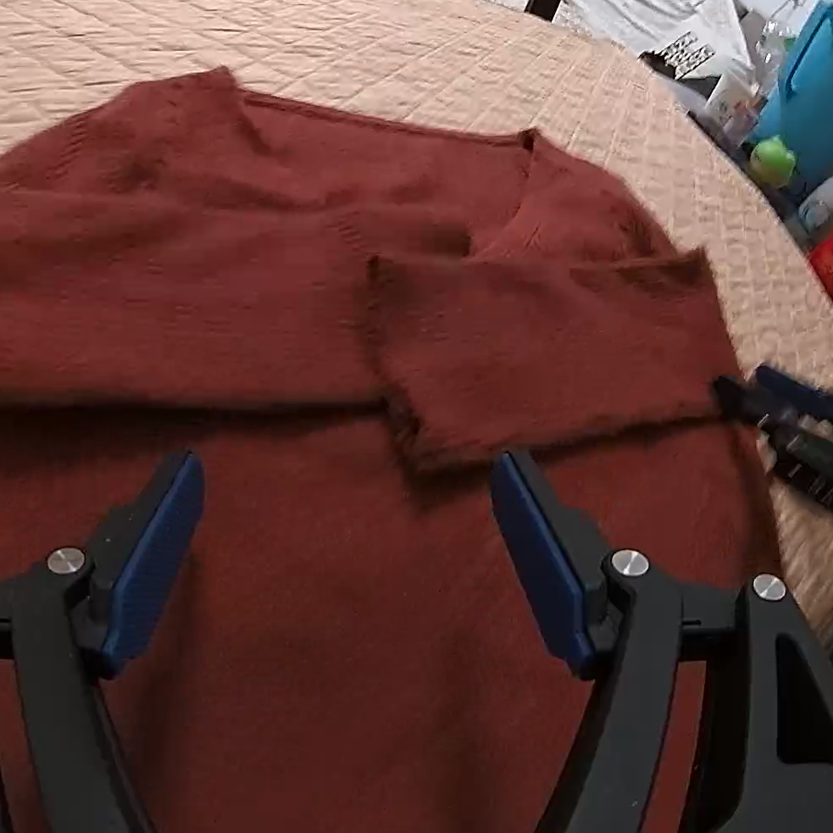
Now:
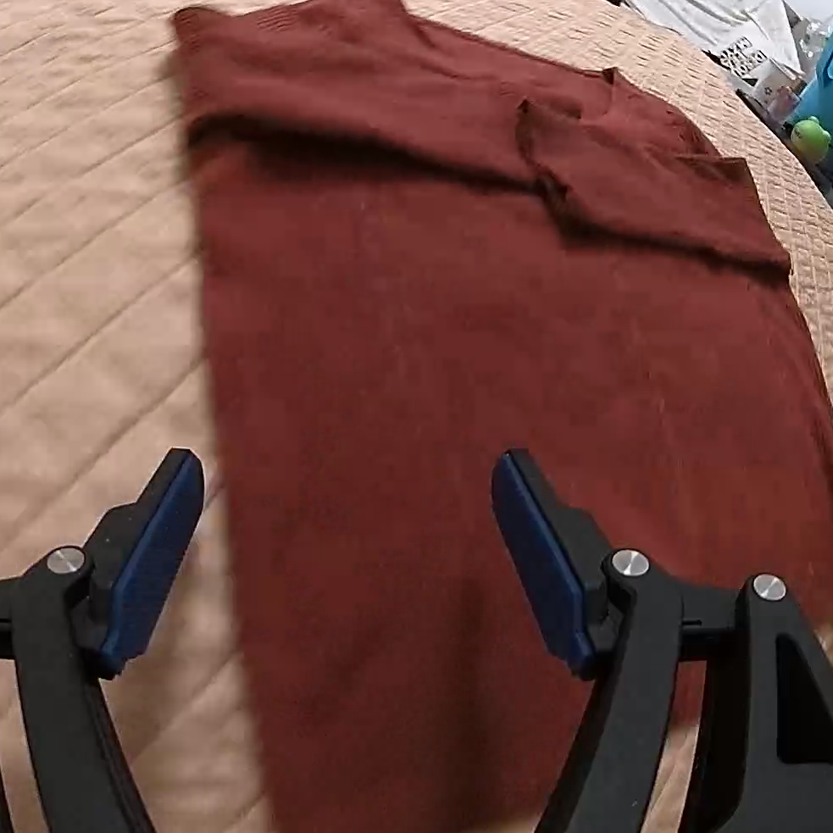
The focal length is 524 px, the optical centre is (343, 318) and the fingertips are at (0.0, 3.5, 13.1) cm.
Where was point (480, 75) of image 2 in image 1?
[328, 196]
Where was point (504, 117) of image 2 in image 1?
[347, 282]
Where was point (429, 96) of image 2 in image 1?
[232, 267]
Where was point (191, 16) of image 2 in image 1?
out of view
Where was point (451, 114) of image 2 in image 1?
[261, 298]
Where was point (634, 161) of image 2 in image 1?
[546, 306]
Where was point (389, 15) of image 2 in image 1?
[212, 110]
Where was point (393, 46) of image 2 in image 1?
[202, 171]
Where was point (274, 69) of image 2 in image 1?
[2, 273]
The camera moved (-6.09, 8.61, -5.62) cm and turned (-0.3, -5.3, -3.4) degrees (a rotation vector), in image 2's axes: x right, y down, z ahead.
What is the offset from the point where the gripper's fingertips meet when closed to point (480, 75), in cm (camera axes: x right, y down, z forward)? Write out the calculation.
In image 1: (328, 196)
Lens distortion: too large to triangulate
Depth by eye ≈ 27.2 cm
Right of the camera ≈ 8.0 cm
Down from the camera ≈ -14.0 cm
From the fingertips = (right, down, depth) − fingertips = (8.0, -14.0, 27.2) − (0.0, 3.5, 13.1) = (8.0, -17.5, 14.1) cm
Between the fingers? no
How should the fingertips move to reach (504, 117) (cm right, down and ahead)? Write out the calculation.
In image 1: (347, 282)
Lens distortion: too large to triangulate
Depth by eye ≈ 23.3 cm
Right of the camera ≈ 7.9 cm
Down from the camera ≈ -9.8 cm
From the fingertips = (right, down, depth) − fingertips = (7.9, -9.8, 23.3) − (0.0, 3.5, 13.1) = (7.9, -13.3, 10.2) cm
Between the fingers? no
